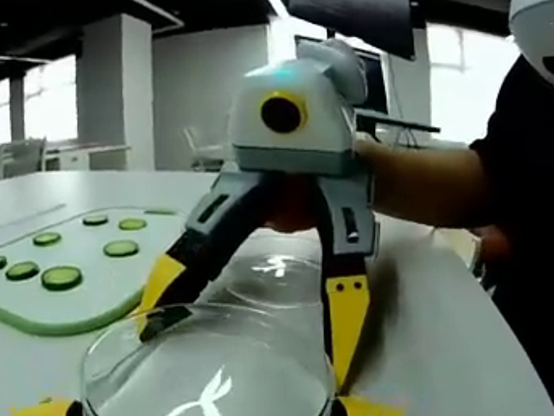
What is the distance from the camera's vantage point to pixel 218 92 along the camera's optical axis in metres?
4.78

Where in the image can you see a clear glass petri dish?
[206, 392]

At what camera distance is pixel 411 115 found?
14.409 ft

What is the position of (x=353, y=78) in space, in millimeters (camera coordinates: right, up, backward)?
(49, 79, -195)

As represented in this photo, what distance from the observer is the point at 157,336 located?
0.16m

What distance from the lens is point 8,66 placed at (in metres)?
4.34

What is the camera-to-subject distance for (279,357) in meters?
0.15

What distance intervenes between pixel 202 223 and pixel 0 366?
14.4cm

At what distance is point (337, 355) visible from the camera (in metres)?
0.14

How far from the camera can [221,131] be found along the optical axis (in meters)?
4.86

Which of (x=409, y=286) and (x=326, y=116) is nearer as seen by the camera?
(x=326, y=116)

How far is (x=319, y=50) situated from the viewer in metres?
0.20

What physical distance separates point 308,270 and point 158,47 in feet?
18.23

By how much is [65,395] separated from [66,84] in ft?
19.48

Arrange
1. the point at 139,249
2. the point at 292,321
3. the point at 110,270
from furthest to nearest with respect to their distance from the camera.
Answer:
the point at 139,249
the point at 110,270
the point at 292,321

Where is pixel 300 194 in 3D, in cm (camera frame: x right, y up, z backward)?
(1.6, 1.0, -23.8)

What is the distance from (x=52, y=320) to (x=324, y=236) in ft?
0.55

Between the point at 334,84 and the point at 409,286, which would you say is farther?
the point at 409,286
